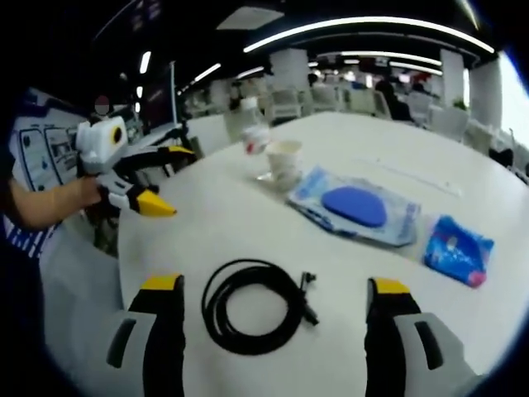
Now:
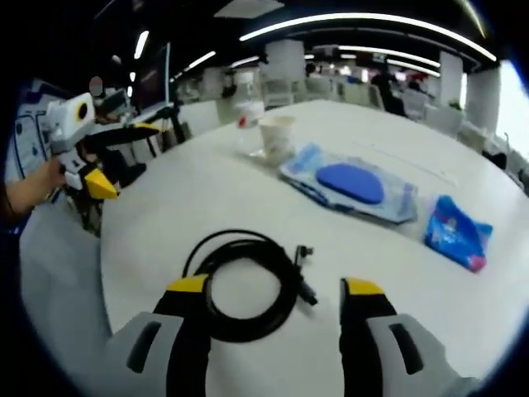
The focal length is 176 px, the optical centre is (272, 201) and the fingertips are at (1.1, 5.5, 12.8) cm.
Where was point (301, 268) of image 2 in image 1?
[305, 292]
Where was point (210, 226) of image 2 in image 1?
[224, 251]
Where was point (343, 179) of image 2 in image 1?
[347, 204]
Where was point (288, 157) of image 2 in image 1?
[295, 182]
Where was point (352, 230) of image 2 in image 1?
[354, 255]
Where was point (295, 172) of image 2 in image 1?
[302, 198]
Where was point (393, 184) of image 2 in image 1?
[396, 204]
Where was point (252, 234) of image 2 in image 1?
[262, 263]
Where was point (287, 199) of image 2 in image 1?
[294, 226]
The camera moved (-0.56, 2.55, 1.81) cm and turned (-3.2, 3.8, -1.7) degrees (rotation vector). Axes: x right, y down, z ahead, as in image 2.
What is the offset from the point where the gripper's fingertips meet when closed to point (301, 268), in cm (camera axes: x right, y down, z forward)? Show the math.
In image 1: (305, 292)
Lens distortion: too large to triangulate
Estimated depth ≈ 14.9 cm
Right of the camera ≈ 2.6 cm
Down from the camera ≈ 6.0 cm
From the fingertips = (right, down, depth) − fingertips = (2.6, 6.0, 14.9) − (1.1, 5.5, 12.8) = (1.5, 0.5, 2.1) cm
Between the fingers? no
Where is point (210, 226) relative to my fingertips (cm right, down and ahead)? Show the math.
In image 1: (224, 251)
Lens distortion: too large to triangulate
Estimated depth ≈ 21.9 cm
Right of the camera ≈ -8.1 cm
Down from the camera ≈ 3.2 cm
From the fingertips = (right, down, depth) − fingertips = (-8.1, 3.2, 21.9) − (1.1, 5.5, 12.8) = (-9.2, -2.3, 9.1) cm
Between the fingers? no
